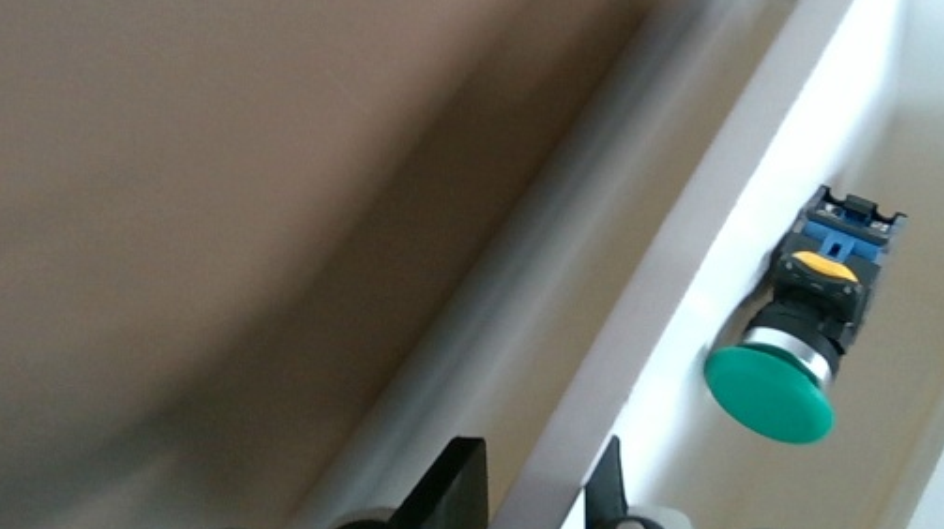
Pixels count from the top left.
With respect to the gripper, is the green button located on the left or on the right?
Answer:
right
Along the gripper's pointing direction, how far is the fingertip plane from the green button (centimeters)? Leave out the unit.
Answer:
3.9
